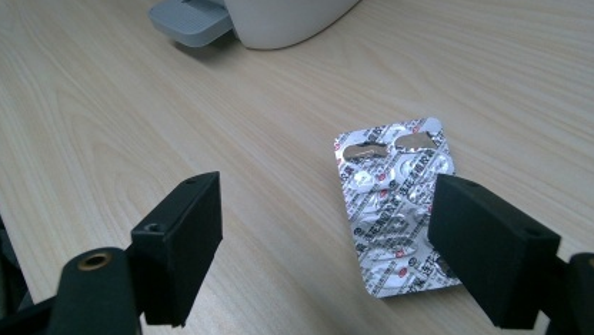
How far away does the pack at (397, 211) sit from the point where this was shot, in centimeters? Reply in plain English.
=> I'd estimate 15.2 centimetres.
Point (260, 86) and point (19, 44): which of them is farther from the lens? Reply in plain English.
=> Point (19, 44) is further away.
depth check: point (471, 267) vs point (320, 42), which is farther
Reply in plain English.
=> I think point (320, 42).
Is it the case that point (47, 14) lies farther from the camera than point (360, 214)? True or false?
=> true
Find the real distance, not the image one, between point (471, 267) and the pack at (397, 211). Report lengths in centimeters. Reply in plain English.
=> Somewhere around 7.6 centimetres.
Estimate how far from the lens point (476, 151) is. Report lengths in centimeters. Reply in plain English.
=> It's about 17.1 centimetres away.
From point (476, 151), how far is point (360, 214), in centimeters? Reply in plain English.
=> Straight line: 7.7 centimetres.
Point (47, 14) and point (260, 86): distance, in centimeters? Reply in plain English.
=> It comes to 28.3 centimetres.
